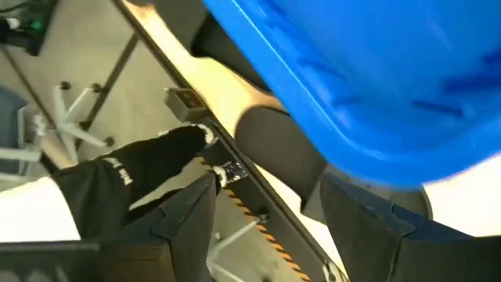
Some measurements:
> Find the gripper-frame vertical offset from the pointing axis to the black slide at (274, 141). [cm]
down 6.5 centimetres
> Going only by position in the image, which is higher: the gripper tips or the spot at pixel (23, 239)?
the gripper tips
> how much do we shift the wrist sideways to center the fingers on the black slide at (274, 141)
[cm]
right 2.2 centimetres
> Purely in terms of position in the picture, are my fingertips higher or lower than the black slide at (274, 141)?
lower
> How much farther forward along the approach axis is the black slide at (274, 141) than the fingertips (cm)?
21.5 centimetres
